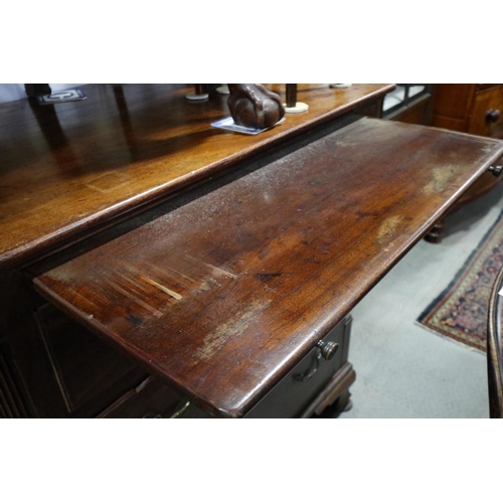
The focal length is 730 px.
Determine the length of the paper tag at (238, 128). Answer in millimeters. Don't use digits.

One hundred millimetres.

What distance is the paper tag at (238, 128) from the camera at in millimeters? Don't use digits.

Nine hundred eighty-one millimetres.

